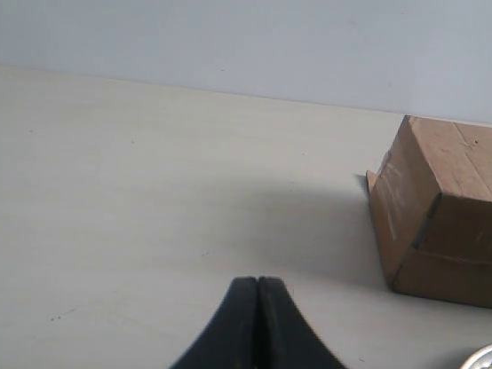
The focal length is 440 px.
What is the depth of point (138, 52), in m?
0.63
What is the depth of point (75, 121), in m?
0.54
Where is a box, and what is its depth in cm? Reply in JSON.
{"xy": [472, 214], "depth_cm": 31.5}
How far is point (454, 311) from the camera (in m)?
0.36
